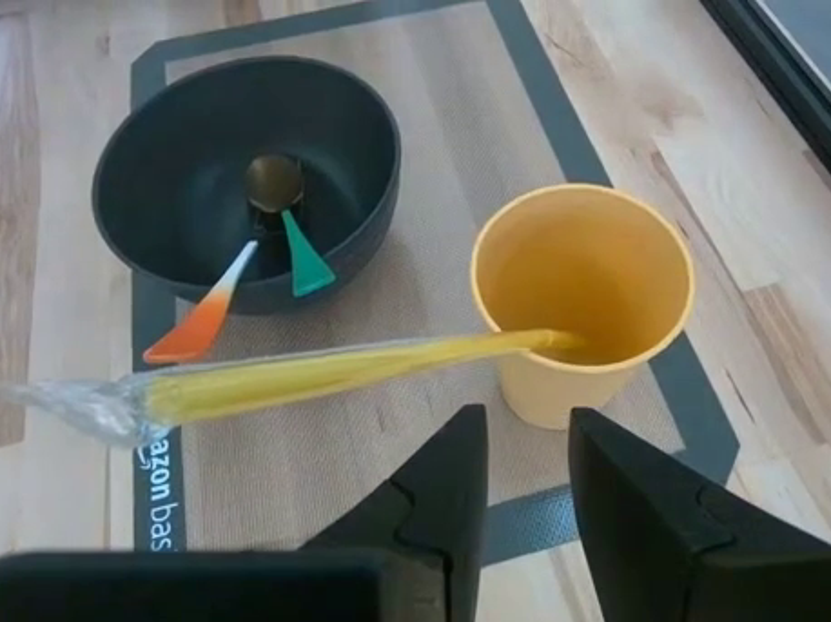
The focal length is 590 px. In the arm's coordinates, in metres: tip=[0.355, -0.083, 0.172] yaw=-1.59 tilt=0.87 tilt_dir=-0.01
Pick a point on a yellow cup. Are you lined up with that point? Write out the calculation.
Yellow cup: at (581, 298)
Spot straight below the gripper: (506, 567)
Offset right in the picture: about 0.038 m
Offset up in the picture: about 0.115 m
Picture right, in the arm's axes = (cos(yaw), sin(yaw)) = (cos(-1.59), sin(-1.59)) = (-0.019, -1.000)
Picture up, in the arm's axes = (-sin(yaw), cos(yaw)) = (1.000, -0.019)
Move = offset right * picture right + offset up * picture up = 0.038 * (-0.019, -1.000) + 0.115 * (1.000, -0.019) = (0.114, -0.040) m
New position = tip + move = (0.355, -0.083) + (0.114, -0.040) = (0.469, -0.123) m
Distance to move = sqrt(0.114^2 + (-0.040)^2) = 0.121 m
Lined up (within 0.02 m)? 0.121 >= 0.02, so no
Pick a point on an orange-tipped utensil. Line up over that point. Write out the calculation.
Orange-tipped utensil: at (189, 330)
Spot straight below the gripper: (506, 567)
Offset right in the picture: about -0.116 m
Offset up in the picture: about 0.068 m
Picture right, in the arm's axes = (cos(yaw), sin(yaw)) = (cos(-1.59), sin(-1.59)) = (-0.019, -1.000)
Picture up, in the arm's axes = (-sin(yaw), cos(yaw)) = (1.000, -0.019)
Move = offset right * picture right + offset up * picture up = -0.116 * (-0.019, -1.000) + 0.068 * (1.000, -0.019) = (0.070, 0.115) m
New position = tip + move = (0.355, -0.083) + (0.070, 0.115) = (0.425, 0.032) m
Distance to move = sqrt(0.070^2 + 0.115^2) = 0.135 m
Lined up to begin with (within 0.02 m)? 0.135 >= 0.02, so no
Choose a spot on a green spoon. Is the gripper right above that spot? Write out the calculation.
Green spoon: at (307, 263)
Spot straight below the gripper: (506, 567)
Offset right in the picture: about -0.082 m
Offset up in the picture: about 0.107 m
Picture right, in the arm's axes = (cos(yaw), sin(yaw)) = (cos(-1.59), sin(-1.59)) = (-0.019, -1.000)
Picture up, in the arm's axes = (-sin(yaw), cos(yaw)) = (1.000, -0.019)
Move = offset right * picture right + offset up * picture up = -0.082 * (-0.019, -1.000) + 0.107 * (1.000, -0.019) = (0.109, 0.080) m
New position = tip + move = (0.355, -0.083) + (0.109, 0.080) = (0.464, -0.003) m
Distance to move = sqrt(0.109^2 + 0.080^2) = 0.135 m
Lined up (within 0.02 m)? 0.135 >= 0.02, so no
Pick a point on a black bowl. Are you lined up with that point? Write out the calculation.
Black bowl: at (245, 182)
Spot straight below the gripper: (506, 567)
Offset right in the picture: about -0.144 m
Offset up in the picture: about 0.201 m
Picture right, in the arm's axes = (cos(yaw), sin(yaw)) = (cos(-1.59), sin(-1.59)) = (-0.019, -1.000)
Picture up, in the arm's axes = (-sin(yaw), cos(yaw)) = (1.000, -0.019)
Move = offset right * picture right + offset up * picture up = -0.144 * (-0.019, -1.000) + 0.201 * (1.000, -0.019) = (0.204, 0.140) m
New position = tip + move = (0.355, -0.083) + (0.204, 0.140) = (0.559, 0.057) m
Distance to move = sqrt(0.204^2 + 0.140^2) = 0.247 m
Lined up (within 0.02 m)? 0.247 >= 0.02, so no
